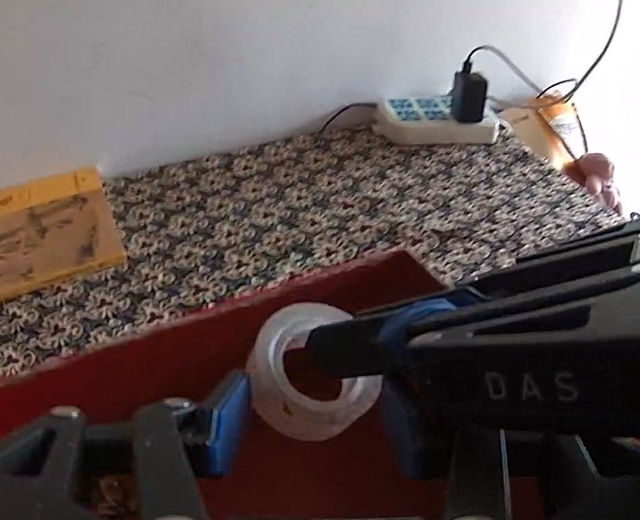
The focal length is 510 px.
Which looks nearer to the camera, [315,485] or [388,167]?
[315,485]

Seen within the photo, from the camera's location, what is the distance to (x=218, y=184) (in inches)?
22.16

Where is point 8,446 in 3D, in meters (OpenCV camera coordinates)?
(-0.057, 0.034, 0.077)

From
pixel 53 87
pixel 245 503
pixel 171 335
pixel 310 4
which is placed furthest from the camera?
pixel 310 4

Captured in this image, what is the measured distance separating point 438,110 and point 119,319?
1.655ft

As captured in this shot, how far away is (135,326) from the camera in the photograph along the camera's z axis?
39.7 cm

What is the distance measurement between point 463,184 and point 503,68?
327 millimetres

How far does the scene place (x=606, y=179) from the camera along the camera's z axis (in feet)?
2.403

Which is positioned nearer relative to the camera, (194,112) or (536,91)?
(194,112)

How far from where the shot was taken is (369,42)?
63.7cm

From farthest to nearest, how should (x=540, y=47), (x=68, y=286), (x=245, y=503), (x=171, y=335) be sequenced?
1. (x=540, y=47)
2. (x=68, y=286)
3. (x=245, y=503)
4. (x=171, y=335)

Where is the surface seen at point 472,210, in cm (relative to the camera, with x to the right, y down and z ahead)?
(17.0, -5.5, 55.4)

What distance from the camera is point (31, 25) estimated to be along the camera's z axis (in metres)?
0.421

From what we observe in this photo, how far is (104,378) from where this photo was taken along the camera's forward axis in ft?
0.765

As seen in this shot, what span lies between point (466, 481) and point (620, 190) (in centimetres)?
92.6

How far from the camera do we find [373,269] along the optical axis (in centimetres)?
28.9

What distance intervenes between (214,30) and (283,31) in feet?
0.289

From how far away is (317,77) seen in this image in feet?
2.079

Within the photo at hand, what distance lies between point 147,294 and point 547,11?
781mm

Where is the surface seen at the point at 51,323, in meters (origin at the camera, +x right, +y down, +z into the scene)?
(-0.228, 0.054, 0.389)

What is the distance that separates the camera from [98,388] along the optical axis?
235 mm

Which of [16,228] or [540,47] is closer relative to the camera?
[16,228]

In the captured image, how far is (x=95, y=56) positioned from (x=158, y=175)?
0.522 feet
